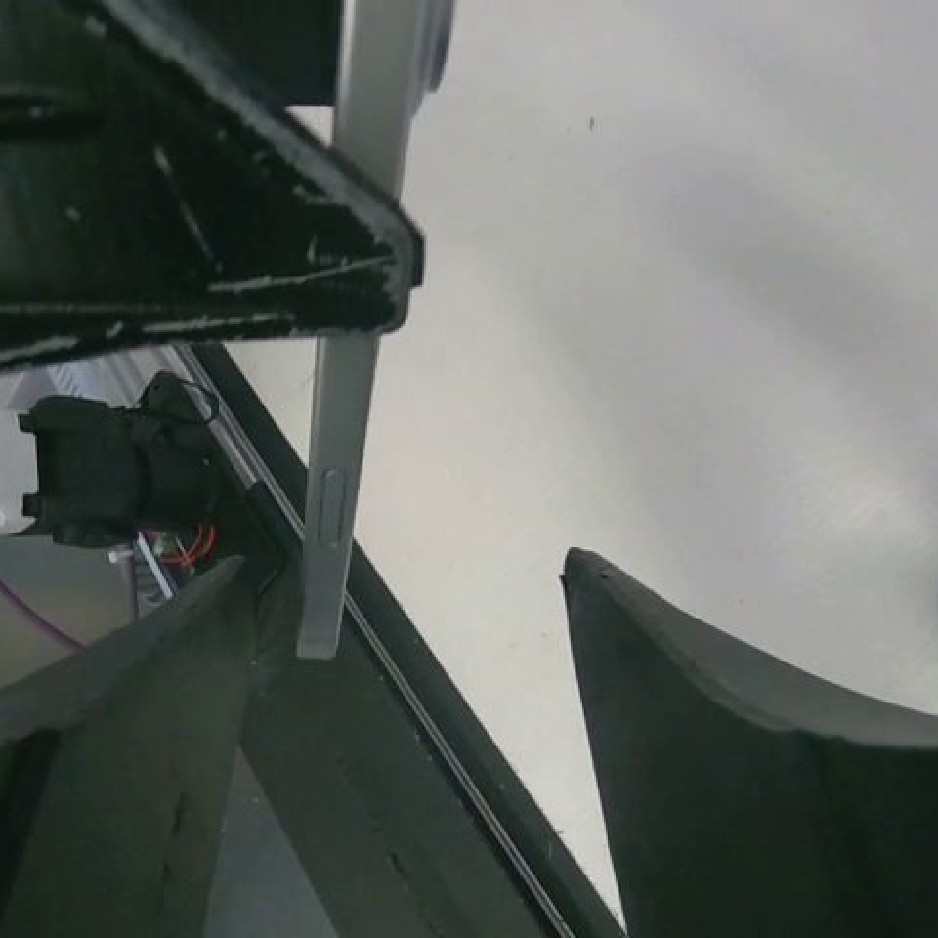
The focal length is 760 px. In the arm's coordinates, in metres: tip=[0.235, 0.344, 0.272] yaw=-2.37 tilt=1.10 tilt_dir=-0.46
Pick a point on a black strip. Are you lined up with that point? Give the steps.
Black strip: pixel (528, 829)
Where the gripper would land if lowered straight down: (711, 568)
Offset right in the picture: about -0.101 m
Offset up in the picture: about -0.139 m
Picture right, in the arm's axes = (cos(yaw), sin(yaw)) = (cos(-2.37), sin(-2.37)) = (-0.717, -0.697)
Picture up, in the arm's axes = (-sin(yaw), cos(yaw)) = (0.697, -0.717)
Move = offset right * picture right + offset up * picture up = -0.101 * (-0.717, -0.697) + (-0.139) * (0.697, -0.717) = (-0.024, 0.170) m
Goal = tip + move = (0.235, 0.344) + (-0.024, 0.170) = (0.211, 0.514) m
Distance to move = sqrt((-0.024)^2 + 0.170^2) = 0.172 m
Lined up (within 0.02 m)? 0.172 >= 0.02, so no
